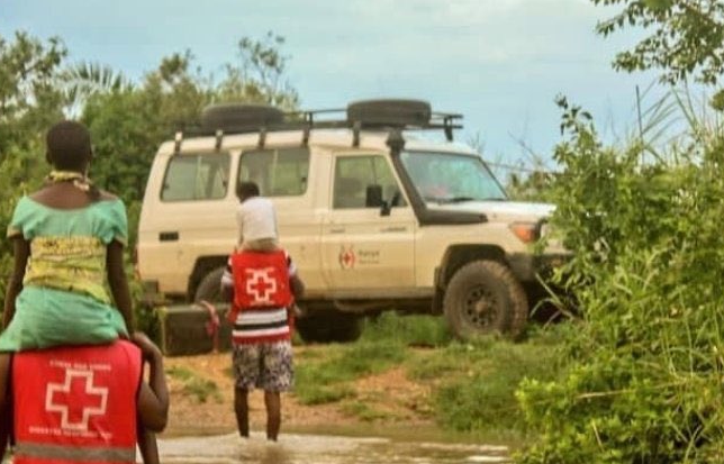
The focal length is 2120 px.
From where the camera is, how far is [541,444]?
9368mm

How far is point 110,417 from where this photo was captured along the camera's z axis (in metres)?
7.11

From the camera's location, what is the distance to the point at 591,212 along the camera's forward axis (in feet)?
32.6

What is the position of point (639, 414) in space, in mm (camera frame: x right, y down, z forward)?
(1138, 748, 8689)

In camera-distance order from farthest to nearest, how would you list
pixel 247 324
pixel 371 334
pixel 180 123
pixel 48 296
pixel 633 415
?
1. pixel 180 123
2. pixel 371 334
3. pixel 247 324
4. pixel 633 415
5. pixel 48 296

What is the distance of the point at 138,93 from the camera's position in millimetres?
34065

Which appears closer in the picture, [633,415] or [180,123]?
[633,415]

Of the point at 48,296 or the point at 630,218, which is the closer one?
the point at 48,296

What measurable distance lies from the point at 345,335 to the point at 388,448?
9001 millimetres

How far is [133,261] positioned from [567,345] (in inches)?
644

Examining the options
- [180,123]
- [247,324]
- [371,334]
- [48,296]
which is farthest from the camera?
[180,123]

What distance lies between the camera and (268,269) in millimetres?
14914

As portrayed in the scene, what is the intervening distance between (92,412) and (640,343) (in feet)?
9.44

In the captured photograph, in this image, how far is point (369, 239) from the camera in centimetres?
2182

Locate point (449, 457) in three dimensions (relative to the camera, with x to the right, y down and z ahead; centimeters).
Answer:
(56, 145, 1363)

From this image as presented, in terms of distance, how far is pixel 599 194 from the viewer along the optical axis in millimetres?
9866

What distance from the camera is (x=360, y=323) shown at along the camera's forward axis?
2331 centimetres

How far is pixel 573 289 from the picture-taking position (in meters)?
10.00

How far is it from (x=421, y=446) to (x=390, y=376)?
13.2 ft

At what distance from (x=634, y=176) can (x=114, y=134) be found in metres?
23.0

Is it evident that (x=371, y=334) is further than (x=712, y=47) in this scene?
Yes

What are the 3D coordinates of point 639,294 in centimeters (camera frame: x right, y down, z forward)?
(119, 27, 910)

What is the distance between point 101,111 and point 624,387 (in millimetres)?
24358
